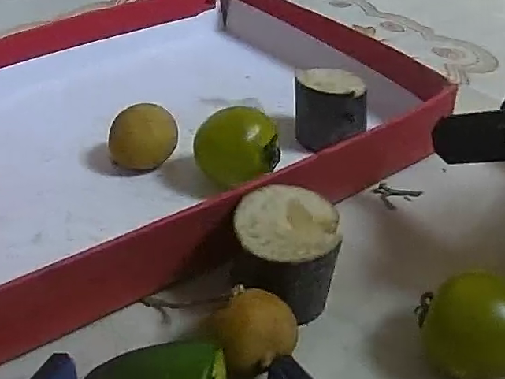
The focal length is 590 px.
Prompt: Do you know how wide the small tan fruit near (145, 131) is, in millimeters? Leave out the unit.
Response: 30

Prompt: Depth to the lime near (237, 142), please. I need it in millimeters. Leave out the unit.
Response: 229

Prompt: Depth to the small tan fruit near (145, 131), please. I need it in millimeters. Leave out the unit.
Response: 246

Prompt: Tell me how far it is between the lime near (237, 142) and the small tan fruit near (145, 131). I need it in millimeters. Leave out the unit.
Response: 41

